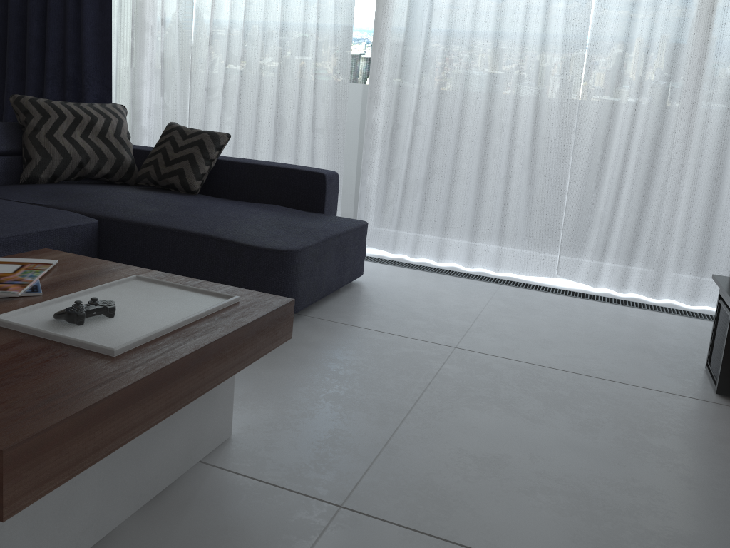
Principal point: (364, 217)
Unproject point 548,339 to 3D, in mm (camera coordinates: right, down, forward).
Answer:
(716, 474, 2456)

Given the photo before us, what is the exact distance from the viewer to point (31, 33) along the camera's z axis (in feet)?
14.3

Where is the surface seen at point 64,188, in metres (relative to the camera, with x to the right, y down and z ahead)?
(-1.40, -0.14, 2.94)

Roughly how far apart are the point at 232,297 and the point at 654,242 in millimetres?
2464

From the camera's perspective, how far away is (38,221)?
2338 mm

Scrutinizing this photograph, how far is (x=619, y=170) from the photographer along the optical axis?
10.4 feet

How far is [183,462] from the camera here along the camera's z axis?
4.44 feet

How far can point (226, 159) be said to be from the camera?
130 inches

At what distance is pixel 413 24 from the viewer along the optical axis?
343cm

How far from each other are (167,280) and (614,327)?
76.0 inches

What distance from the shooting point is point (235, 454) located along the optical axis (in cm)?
145

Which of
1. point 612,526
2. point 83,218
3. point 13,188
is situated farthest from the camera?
point 13,188

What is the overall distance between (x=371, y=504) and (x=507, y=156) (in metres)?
2.36

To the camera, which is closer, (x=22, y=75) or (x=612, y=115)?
(x=612, y=115)

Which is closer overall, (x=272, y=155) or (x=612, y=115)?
(x=612, y=115)

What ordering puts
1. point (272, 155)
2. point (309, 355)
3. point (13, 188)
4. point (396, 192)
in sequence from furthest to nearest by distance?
point (272, 155) → point (396, 192) → point (13, 188) → point (309, 355)

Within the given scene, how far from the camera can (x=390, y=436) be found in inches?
63.0

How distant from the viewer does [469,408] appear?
1.80m

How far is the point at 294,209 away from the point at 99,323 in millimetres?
1797

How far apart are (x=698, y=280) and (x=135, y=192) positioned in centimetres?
275

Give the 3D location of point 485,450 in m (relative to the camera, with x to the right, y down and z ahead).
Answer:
(0.30, 0.58, 1.57)

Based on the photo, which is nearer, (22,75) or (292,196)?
(292,196)

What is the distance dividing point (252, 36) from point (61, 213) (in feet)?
5.99
